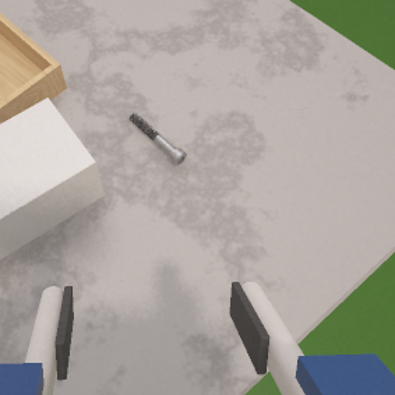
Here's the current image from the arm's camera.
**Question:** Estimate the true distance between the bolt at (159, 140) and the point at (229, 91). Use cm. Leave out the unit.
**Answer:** 5.9

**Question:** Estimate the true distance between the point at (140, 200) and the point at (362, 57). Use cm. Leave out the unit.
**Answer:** 16.7

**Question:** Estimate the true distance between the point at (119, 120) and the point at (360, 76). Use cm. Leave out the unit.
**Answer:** 14.9

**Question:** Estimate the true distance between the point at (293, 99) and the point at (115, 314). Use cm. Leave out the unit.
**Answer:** 16.5

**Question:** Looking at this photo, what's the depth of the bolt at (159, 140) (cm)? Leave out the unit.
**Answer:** 26.4

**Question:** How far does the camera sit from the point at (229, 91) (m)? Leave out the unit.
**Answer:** 0.291

